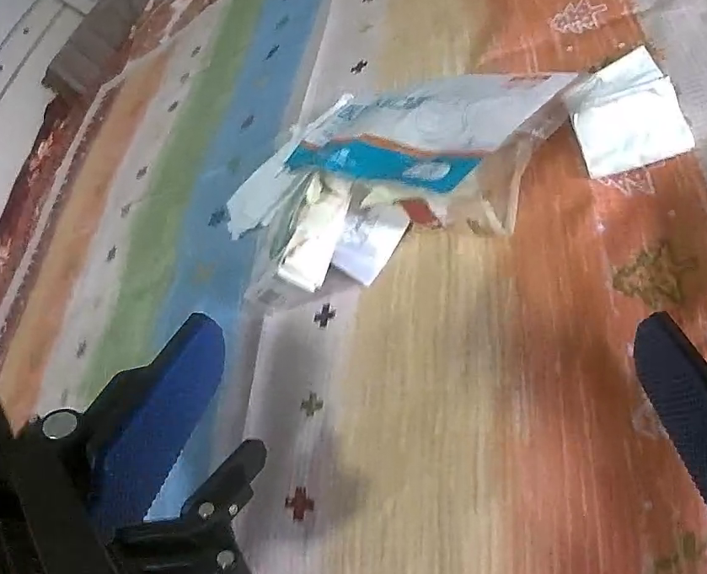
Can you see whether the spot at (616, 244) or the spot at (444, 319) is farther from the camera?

The spot at (444, 319).

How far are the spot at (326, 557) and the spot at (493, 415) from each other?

0.117 metres.

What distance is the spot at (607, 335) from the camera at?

0.217 metres.

